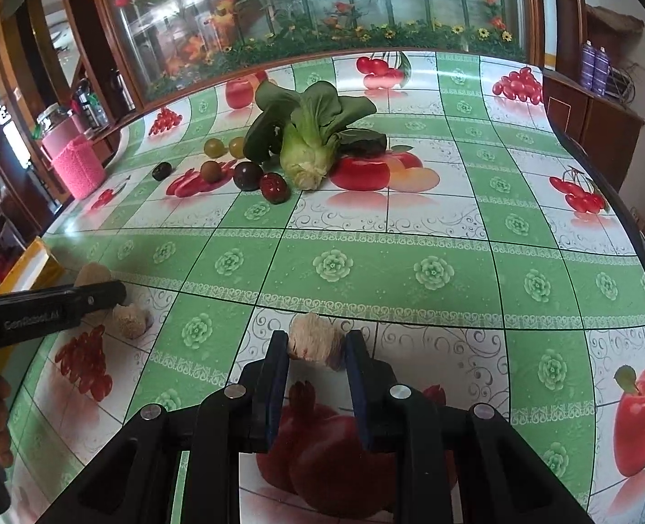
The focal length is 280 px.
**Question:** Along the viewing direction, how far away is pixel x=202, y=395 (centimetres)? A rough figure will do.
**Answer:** From the lens, pixel x=202, y=395 is about 12 cm away.

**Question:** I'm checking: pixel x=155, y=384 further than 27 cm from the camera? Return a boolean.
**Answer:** false

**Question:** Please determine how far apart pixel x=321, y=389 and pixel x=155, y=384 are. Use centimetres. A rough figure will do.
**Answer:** The estimated distance from pixel x=155, y=384 to pixel x=321, y=389 is 9 cm.

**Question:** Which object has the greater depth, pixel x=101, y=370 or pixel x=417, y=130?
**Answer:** Of pixel x=101, y=370 and pixel x=417, y=130, the one sitting further away is pixel x=417, y=130.

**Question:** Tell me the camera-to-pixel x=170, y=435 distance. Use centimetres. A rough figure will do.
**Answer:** The estimated depth of pixel x=170, y=435 from the camera is 6 cm.

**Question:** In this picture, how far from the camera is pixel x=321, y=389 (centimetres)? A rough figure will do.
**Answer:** Measured from the camera, pixel x=321, y=389 is 12 cm away.

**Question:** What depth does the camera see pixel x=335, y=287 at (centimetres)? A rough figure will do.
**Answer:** The depth of pixel x=335, y=287 is 15 cm.

